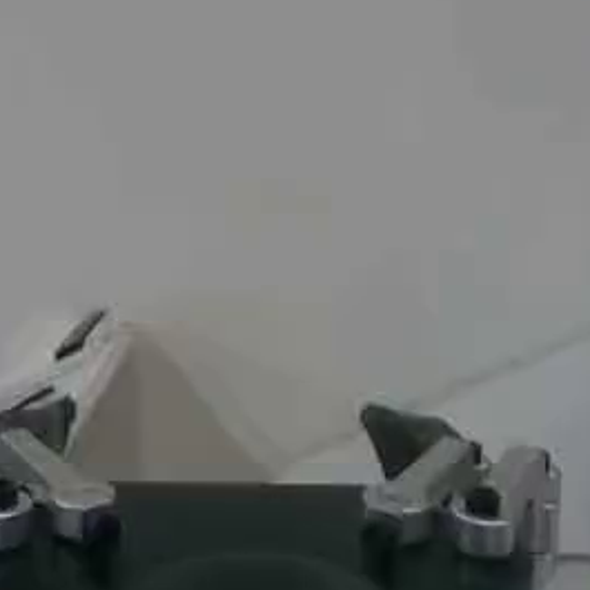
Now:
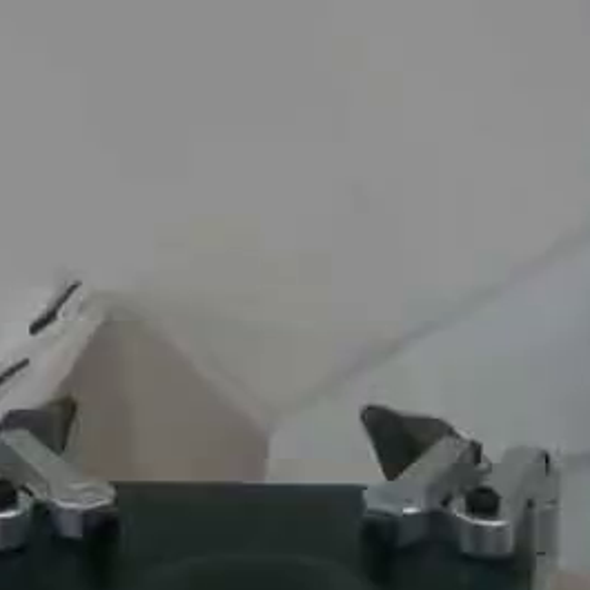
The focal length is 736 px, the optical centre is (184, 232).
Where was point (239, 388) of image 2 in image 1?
[248, 431]
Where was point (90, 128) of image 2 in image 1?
[135, 166]
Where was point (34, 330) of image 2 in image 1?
[59, 357]
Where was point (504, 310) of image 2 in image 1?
[516, 391]
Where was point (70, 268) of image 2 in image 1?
[98, 297]
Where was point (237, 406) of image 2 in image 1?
[244, 448]
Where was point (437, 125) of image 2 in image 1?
[472, 205]
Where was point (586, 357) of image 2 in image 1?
out of view
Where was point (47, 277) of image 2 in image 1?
[75, 303]
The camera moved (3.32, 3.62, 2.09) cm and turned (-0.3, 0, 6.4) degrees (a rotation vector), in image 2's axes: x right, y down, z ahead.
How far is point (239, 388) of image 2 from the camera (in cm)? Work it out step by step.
In image 1: (248, 431)
Lens distortion: small
With the camera's turn undone = (248, 431) rotated by (0.3, 0, -6.4) degrees = (269, 419)
Parallax in y = 419 - 388 = 31 px
Pixels from centre = 419 - 232 = 187 px
Depth = (focal length × move down - pixels from centre × move ahead) / parallax = (736 × 3.62 - 187 × 2.09) / 31 = (2664.32 - 390.83) / 31 = 2273.49 / 31 = 73.3 cm
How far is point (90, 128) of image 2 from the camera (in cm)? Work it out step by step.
In image 1: (135, 166)
Lens distortion: small
With the camera's turn undone = (135, 166) rotated by (0.3, 0, -6.4) degrees = (128, 168)
Parallax in y = 168 - 128 = 40 px
Pixels from centre = 168 - 232 = -64 px
Depth = (focal length × move down - pixels from centre × move ahead) / parallax = (736 × 3.62 - (-64) × 2.09) / 40 = (2664.32 - (-133.76)) / 40 = 2798.08 / 40 = 70.0 cm
